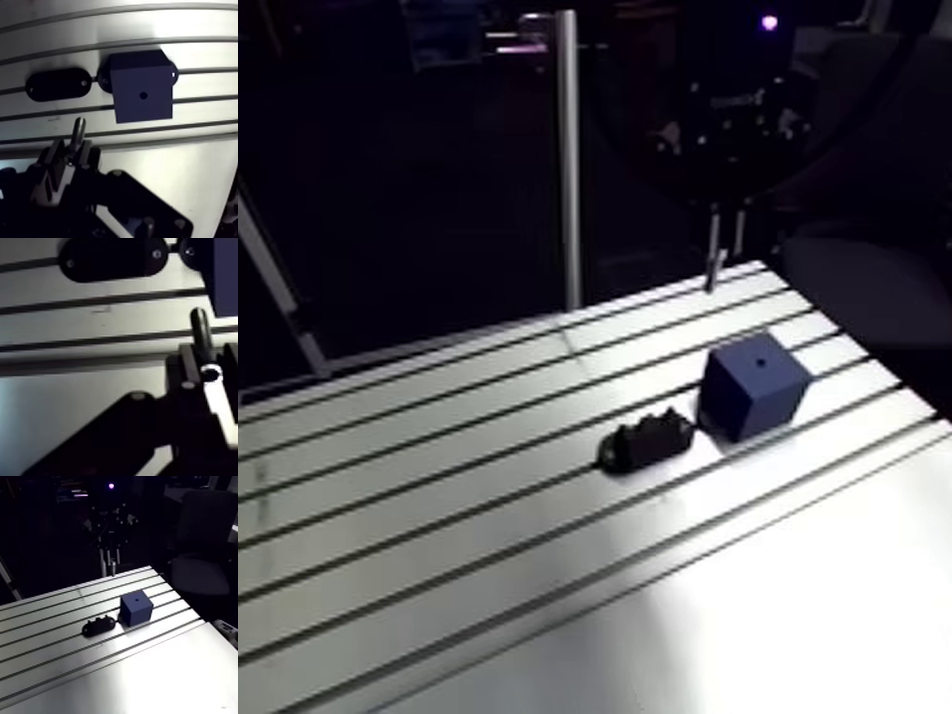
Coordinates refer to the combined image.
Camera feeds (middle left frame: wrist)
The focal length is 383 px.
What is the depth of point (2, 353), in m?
0.428
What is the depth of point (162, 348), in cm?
42.5
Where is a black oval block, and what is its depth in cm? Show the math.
Position in the image: (110, 255)
Edges: (56, 260), (169, 250)
Span in pixels = sqrt((169 - 56)^2 + (260 - 250)^2) = 113 px
Physical span: about 10.6 cm
Distance from the camera = focal length * physical span / span in pixels = 383 * 10.6 / 113 = 35.9 cm
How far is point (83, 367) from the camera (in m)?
0.428
